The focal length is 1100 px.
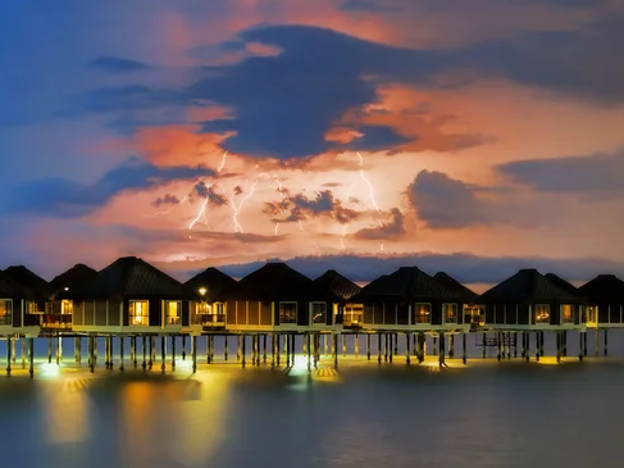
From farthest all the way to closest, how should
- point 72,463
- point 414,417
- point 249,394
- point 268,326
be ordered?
1. point 268,326
2. point 249,394
3. point 414,417
4. point 72,463

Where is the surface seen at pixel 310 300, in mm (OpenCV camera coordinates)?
(-84, 4459, 73691)

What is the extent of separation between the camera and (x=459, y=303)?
257ft

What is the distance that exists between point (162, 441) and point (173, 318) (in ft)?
82.0

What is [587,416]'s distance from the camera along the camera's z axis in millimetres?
54785

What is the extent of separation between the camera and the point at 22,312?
65918mm

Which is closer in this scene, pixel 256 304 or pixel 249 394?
pixel 249 394

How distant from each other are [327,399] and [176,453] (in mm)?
18710

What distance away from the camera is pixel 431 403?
5872 centimetres

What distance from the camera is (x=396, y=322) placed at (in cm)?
7580

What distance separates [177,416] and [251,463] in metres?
12.9

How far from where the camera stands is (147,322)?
225 feet

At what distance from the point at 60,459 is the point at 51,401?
16.9m

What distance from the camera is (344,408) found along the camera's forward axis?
5627cm

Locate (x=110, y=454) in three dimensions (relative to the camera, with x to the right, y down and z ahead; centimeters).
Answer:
(-772, 847, 4251)

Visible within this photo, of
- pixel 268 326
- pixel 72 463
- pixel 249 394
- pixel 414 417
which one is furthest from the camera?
pixel 268 326

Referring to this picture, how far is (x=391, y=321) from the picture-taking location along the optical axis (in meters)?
76.0

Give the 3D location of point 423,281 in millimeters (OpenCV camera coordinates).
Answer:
(7804, 3323, 76983)

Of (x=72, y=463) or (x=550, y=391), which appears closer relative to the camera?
(x=72, y=463)

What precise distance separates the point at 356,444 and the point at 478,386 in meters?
24.3

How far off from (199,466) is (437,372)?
40.7 metres

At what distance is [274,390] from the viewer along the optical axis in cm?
6478

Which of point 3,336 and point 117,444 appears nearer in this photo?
point 117,444
